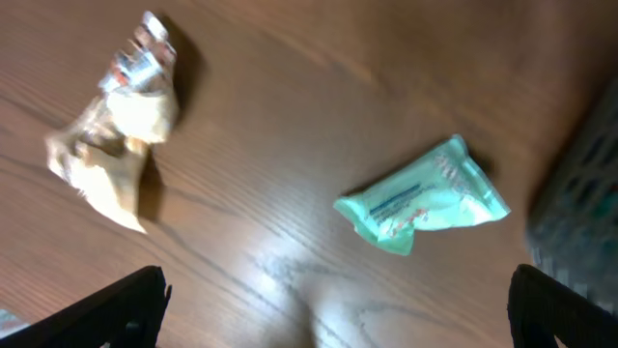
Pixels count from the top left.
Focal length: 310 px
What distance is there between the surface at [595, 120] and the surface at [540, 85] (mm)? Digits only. 54
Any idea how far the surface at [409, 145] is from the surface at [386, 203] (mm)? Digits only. 72
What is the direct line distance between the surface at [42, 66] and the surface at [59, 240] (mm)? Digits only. 207
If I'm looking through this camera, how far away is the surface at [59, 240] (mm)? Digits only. 381
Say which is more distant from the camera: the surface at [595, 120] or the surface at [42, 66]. surface at [42, 66]
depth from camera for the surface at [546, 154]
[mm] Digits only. 293
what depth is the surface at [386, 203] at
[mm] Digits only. 275
